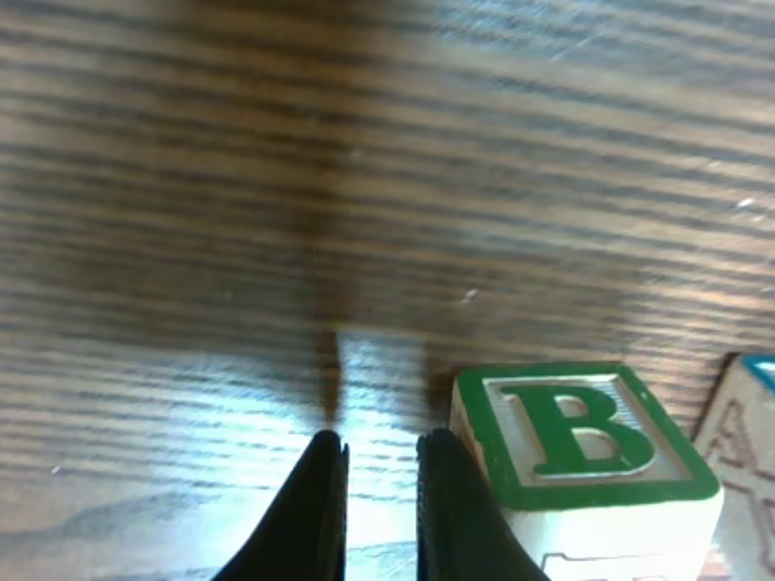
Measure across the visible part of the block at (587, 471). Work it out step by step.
True span ≈ 3.3 cm
Edges: (482, 471), (711, 471)
Span in the image = 711 - 482 = 229 px
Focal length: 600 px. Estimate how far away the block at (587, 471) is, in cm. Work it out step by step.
Depth = focal length * true span / span in the image = 600 * 3.3 / 229 = 8.6 cm
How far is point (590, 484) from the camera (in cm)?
8.1
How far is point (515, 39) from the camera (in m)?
0.077
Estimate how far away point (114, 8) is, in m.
0.073
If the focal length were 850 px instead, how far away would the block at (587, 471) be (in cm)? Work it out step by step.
Depth = focal length * true span / span in the image = 850 * 3.3 / 229 = 12.2 cm
